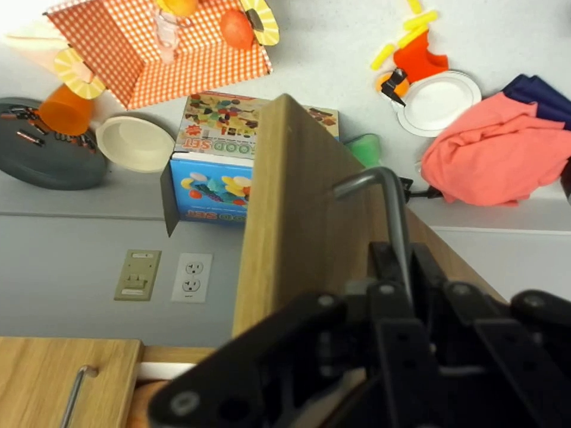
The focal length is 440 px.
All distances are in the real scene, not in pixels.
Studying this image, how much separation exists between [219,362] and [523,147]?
87.7cm

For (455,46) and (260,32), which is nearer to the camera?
(260,32)

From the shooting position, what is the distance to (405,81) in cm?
74.1

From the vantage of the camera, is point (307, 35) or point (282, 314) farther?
point (307, 35)

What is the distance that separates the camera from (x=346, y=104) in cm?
82.3

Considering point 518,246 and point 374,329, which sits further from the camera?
point 518,246

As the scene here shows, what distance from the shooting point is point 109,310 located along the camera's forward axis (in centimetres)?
86.1

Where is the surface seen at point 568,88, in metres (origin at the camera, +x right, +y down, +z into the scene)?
(0.513, -0.228, 0.760)

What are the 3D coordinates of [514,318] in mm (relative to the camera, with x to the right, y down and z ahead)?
(61, 28, 112)

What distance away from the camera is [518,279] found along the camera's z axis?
2.925ft

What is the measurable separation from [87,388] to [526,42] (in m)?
0.79

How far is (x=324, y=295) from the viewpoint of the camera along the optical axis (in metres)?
0.12

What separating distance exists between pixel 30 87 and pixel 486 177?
2.922ft

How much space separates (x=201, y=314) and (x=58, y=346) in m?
0.41

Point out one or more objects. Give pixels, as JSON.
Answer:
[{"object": "handle", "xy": [395, 208]}]

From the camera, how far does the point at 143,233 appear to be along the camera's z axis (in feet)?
3.12

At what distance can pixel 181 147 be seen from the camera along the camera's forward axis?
0.72 metres

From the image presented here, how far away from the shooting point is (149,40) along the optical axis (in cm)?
73.4
